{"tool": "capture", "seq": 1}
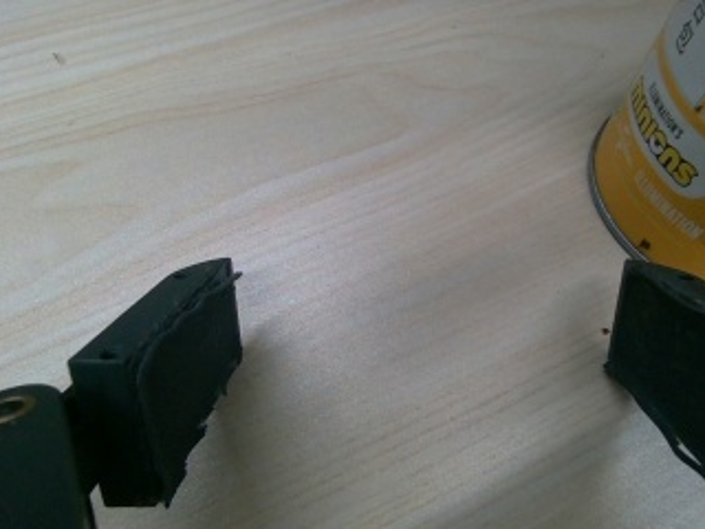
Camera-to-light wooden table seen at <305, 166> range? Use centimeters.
approx. 13.3 cm

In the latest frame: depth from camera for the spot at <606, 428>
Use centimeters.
approx. 9.6 cm

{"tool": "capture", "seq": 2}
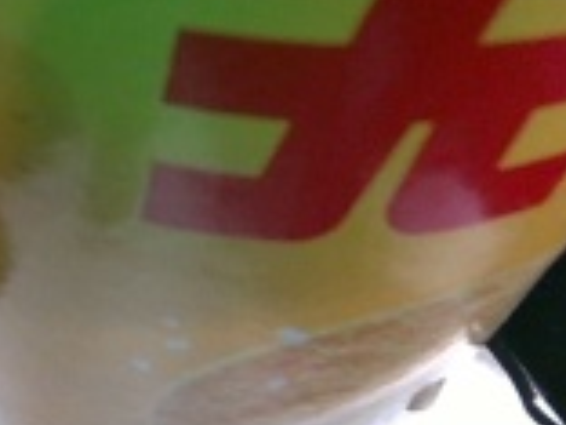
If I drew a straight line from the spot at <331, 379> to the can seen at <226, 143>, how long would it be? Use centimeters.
approx. 3.0 cm

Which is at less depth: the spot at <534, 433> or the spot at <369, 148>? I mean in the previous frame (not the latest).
the spot at <534, 433>

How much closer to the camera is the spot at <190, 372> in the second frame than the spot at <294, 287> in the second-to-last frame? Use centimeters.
5.4 cm

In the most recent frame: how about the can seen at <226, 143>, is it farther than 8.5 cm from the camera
no

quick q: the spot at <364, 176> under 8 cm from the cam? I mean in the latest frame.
yes

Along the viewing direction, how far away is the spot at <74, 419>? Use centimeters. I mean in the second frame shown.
approx. 7.2 cm

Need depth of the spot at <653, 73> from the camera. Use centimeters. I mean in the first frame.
approx. 9.5 cm

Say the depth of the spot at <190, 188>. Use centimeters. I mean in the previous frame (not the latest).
approx. 13.1 cm

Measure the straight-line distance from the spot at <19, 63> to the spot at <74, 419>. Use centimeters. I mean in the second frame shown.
approx. 4.2 cm

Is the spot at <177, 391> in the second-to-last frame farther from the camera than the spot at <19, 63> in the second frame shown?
yes

